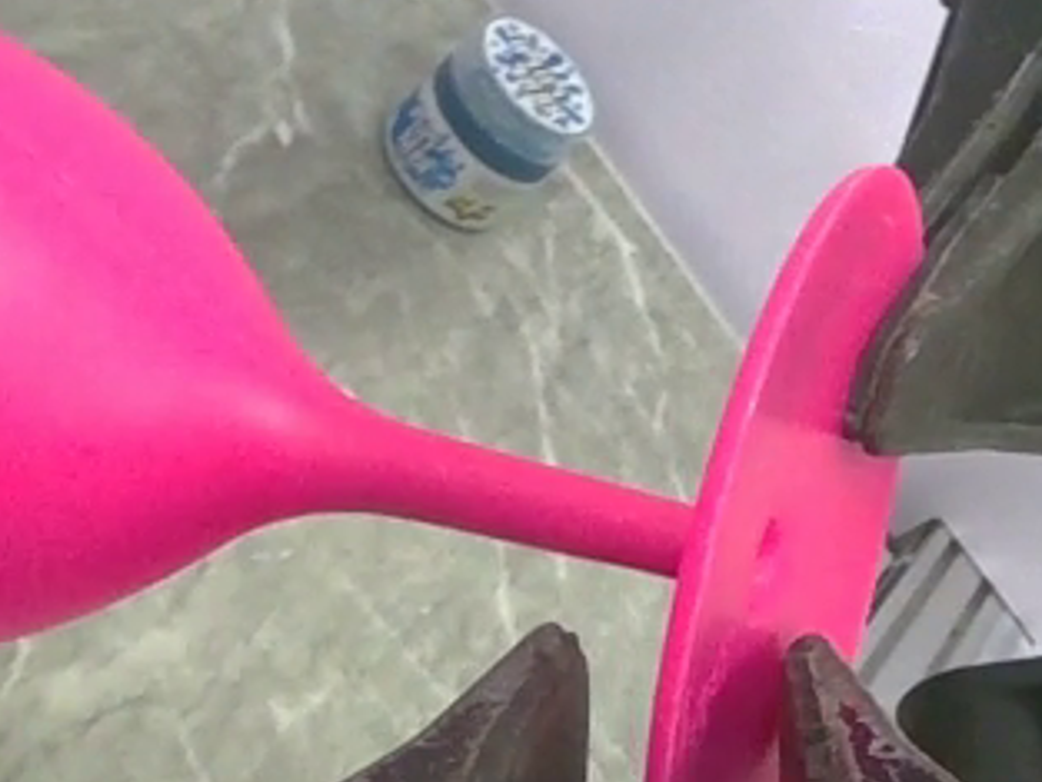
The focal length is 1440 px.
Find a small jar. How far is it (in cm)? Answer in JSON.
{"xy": [491, 118], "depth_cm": 58.8}
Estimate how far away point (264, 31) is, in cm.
59.6
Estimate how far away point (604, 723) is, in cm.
54.8
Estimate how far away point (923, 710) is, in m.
0.51
